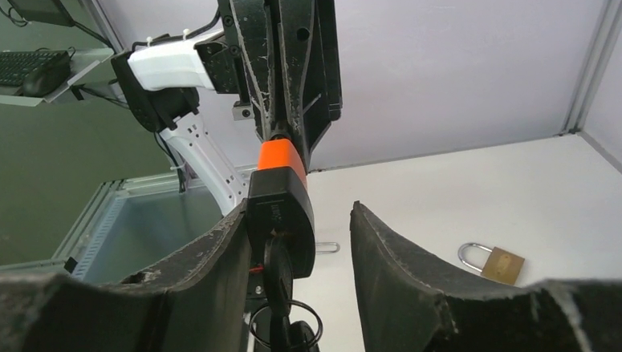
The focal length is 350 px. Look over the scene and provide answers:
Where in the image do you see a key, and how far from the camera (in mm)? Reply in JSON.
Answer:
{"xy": [274, 275], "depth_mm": 118}

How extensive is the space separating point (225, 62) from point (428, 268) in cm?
30.4

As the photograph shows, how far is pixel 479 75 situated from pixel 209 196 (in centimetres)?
72.0

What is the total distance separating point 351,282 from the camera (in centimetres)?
64.2

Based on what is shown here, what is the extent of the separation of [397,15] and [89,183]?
1441mm

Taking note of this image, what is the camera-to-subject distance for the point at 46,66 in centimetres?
66.5

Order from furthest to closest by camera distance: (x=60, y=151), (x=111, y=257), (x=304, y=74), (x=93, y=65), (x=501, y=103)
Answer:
1. (x=60, y=151)
2. (x=501, y=103)
3. (x=111, y=257)
4. (x=93, y=65)
5. (x=304, y=74)

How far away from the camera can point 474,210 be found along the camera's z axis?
2.344 ft

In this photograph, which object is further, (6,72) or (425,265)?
(6,72)

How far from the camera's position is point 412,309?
0.063m

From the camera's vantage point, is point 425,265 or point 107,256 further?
point 107,256

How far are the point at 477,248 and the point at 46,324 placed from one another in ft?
2.326

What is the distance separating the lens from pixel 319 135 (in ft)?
0.733

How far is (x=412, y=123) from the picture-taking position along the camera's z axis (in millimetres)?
881

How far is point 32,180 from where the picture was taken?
4.877ft

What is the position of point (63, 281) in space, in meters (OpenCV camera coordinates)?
(-0.025, 0.011, 0.035)

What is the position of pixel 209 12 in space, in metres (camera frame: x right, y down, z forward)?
(-0.209, -0.335, 0.696)

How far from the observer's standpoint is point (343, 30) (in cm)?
72.9
